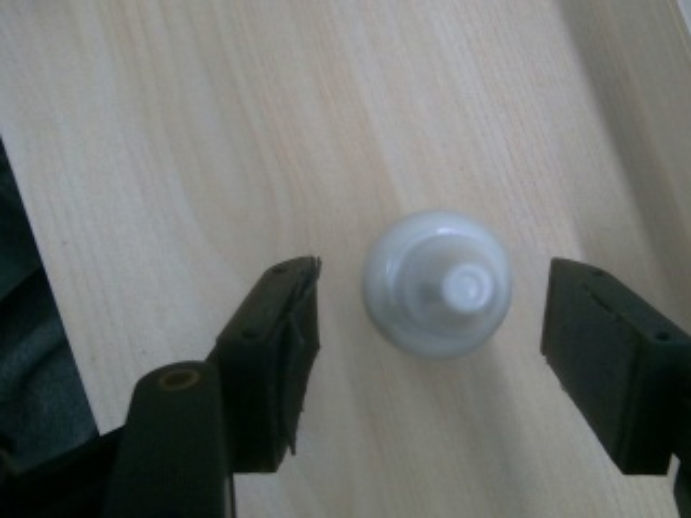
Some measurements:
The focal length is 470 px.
the small white bottle at (437, 277), width Answer: Roughly 4.4 centimeters.
